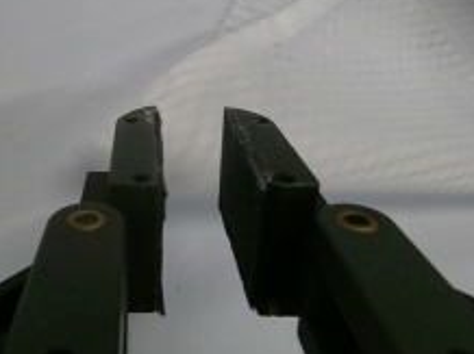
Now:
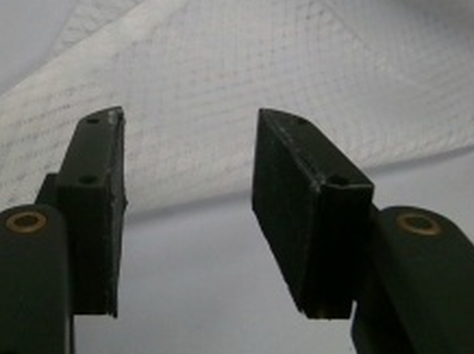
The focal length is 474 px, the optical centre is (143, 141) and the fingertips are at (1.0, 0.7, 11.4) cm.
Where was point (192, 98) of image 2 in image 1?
[321, 105]
